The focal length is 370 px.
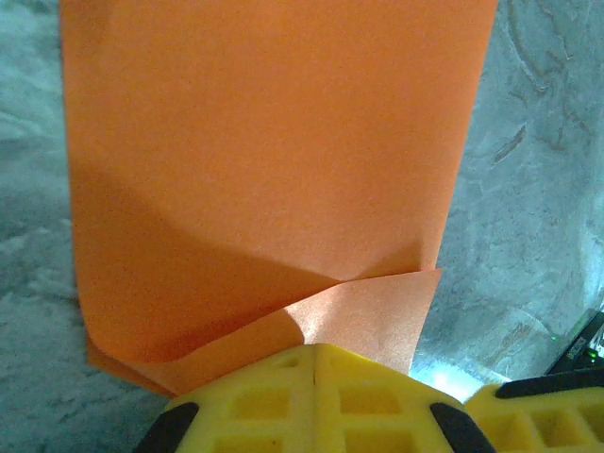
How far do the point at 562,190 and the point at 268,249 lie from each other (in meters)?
0.19

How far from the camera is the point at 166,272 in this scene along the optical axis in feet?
0.20

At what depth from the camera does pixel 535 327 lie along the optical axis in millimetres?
238

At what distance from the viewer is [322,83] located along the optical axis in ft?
0.23

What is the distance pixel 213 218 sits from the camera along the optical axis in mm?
65

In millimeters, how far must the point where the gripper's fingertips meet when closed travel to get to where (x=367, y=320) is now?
21

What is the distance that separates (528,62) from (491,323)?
0.380 feet

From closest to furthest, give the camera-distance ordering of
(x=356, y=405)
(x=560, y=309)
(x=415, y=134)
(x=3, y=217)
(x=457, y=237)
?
(x=3, y=217) < (x=356, y=405) < (x=415, y=134) < (x=457, y=237) < (x=560, y=309)

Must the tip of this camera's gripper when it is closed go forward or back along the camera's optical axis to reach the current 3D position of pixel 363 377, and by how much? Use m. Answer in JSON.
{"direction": "back", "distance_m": 0.020}

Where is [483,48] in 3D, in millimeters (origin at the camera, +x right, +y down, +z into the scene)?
(51, -52, 106)

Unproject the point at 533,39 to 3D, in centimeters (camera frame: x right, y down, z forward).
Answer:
(7.8, -6.5, 12.6)

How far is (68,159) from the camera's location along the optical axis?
49mm

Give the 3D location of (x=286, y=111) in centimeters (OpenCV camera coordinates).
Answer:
(-0.4, -2.1, 6.8)

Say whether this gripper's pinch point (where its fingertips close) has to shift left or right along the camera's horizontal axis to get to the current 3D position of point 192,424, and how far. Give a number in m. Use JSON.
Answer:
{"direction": "left", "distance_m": 0.020}

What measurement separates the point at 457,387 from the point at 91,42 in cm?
18.8

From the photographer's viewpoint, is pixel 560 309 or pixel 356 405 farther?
pixel 560 309

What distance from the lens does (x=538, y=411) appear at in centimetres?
9.2

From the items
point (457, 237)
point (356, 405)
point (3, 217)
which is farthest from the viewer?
point (457, 237)

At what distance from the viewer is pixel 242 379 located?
0.238ft

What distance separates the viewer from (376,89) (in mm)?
81

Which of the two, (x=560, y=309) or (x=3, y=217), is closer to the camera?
(x=3, y=217)

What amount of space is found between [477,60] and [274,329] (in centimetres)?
9.3

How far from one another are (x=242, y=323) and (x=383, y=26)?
6.8 cm

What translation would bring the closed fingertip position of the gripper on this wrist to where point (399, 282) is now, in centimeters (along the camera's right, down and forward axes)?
(2.6, -1.9, 1.6)

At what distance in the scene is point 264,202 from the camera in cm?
7.1

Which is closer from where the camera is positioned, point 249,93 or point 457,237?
point 249,93

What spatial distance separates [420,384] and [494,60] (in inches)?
3.88
